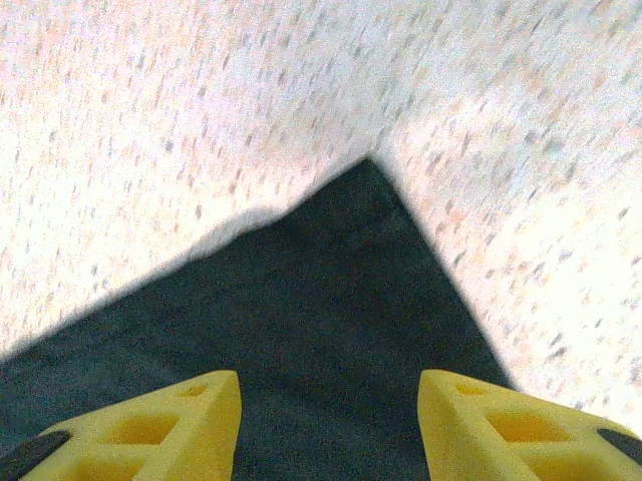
If the hand keeps moving straight where it points, how far until the fingertips are level with the cloth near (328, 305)?
A) 6.1 centimetres B) 3.1 centimetres C) 1.6 centimetres
A
